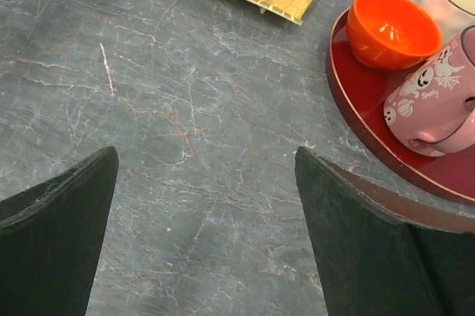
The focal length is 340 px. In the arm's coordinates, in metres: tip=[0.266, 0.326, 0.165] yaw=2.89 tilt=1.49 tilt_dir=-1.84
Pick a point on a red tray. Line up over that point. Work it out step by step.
Red tray: at (458, 176)
Spot straight below the gripper: (168, 243)
Offset right in the picture ~ 0.309 m
Offset up in the picture ~ 0.079 m
Picture right, in the arm's axes = (cos(yaw), sin(yaw)) = (cos(2.89), sin(2.89)) = (-0.969, 0.249)
Picture up, in the arm's axes = (-sin(yaw), cos(yaw)) = (-0.249, -0.969)
Move = offset right * picture right + offset up * picture up = 0.309 * (-0.969, 0.249) + 0.079 * (-0.249, -0.969) = (-0.319, 0.000) m
Target = tip + move = (0.266, 0.326) + (-0.319, 0.000) = (-0.053, 0.326) m
Distance to move = sqrt((-0.319)**2 + 0.000**2) = 0.319 m
Lined up already (within 0.02 m)? 0.319 >= 0.02, so no
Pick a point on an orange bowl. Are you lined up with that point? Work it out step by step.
Orange bowl: at (392, 34)
Spot straight below the gripper: (168, 243)
Offset right in the picture ~ 0.262 m
Offset up in the picture ~ 0.253 m
Picture right, in the arm's axes = (cos(yaw), sin(yaw)) = (cos(2.89), sin(2.89)) = (-0.969, 0.249)
Picture up, in the arm's axes = (-sin(yaw), cos(yaw)) = (-0.249, -0.969)
Move = offset right * picture right + offset up * picture up = 0.262 * (-0.969, 0.249) + 0.253 * (-0.249, -0.969) = (-0.317, -0.180) m
Target = tip + move = (0.266, 0.326) + (-0.317, -0.180) = (-0.051, 0.146) m
Distance to move = sqrt((-0.317)**2 + (-0.180)**2) = 0.365 m
Lined up (within 0.02 m)? 0.365 >= 0.02, so no
